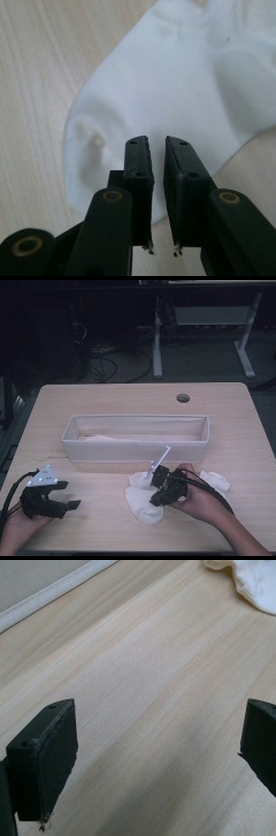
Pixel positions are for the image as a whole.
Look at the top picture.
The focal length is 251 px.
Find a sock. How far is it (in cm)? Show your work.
Location: (208, 91)
Edge pixels: (136, 24), (230, 156)
Span in the image = √((230 − 136)² + (156 − 24)²) = 162 px
Actual span ≈ 8.8 cm
Depth = focal length × actual span ÷ span in the image = 251 × 8.8 ÷ 162 = 13.6 cm
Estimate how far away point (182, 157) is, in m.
0.081
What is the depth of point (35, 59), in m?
0.149
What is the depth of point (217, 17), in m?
0.131
